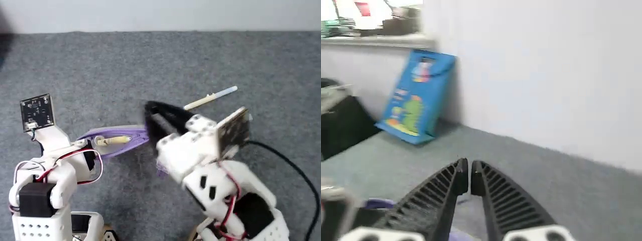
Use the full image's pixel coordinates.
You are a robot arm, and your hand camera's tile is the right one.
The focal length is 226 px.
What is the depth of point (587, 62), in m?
0.430
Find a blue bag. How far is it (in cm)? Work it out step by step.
Pixel: (416, 95)
Edges: (401, 138), (442, 53)
Size in pixels = √((442 − 401)² + (138 − 53)²) = 94 px
Real size ≈ 26.1 cm
Depth = focal length × real size / size in pixels = 226 × 26.1 / 94 = 62.8 cm
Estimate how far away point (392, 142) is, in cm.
60.2
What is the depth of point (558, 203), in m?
0.399
